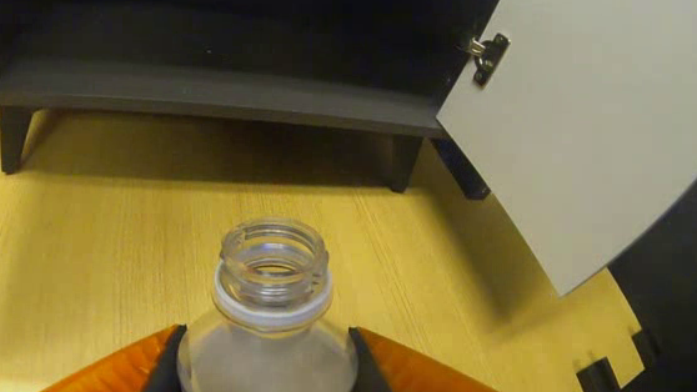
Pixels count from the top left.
How far does the camera sit from point 91,137? Give it in mm. Reply in plain English.
Somewhere near 353 mm.
How far does the camera sit from point 320,307? Give it in mm. Reply in plain English.
Somewhere near 100 mm.
How far does the camera sit from point 379,281? Give it in mm. Reply in plain English.
Somewhere near 371 mm.
How far does the camera sit from point 509,109? Give it in mm. Reply in plain English.
Somewhere near 315 mm.
How far does the camera sit from point 13,21? Give it in mm. Reply in plain English.
Somewhere near 230 mm.
How far does the camera sit from point 13,356? Give it in mm. Reply in plain English.
Somewhere near 188 mm.
Estimate the distance from the camera to point 365,347. Give it in mm. Reply in plain English.
139 mm.
what's the real distance point 320,307 to point 13,356
Give it in mm. Reply in plain English.
The distance is about 262 mm.
